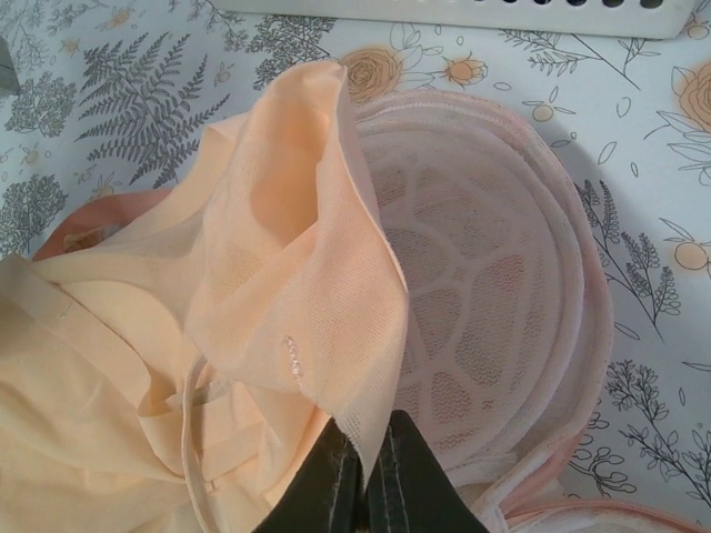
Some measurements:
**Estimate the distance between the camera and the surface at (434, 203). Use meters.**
0.206

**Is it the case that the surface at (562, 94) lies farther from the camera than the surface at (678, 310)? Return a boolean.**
True

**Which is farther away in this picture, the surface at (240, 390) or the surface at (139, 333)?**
surface at (139, 333)

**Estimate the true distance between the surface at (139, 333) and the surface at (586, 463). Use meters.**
0.181

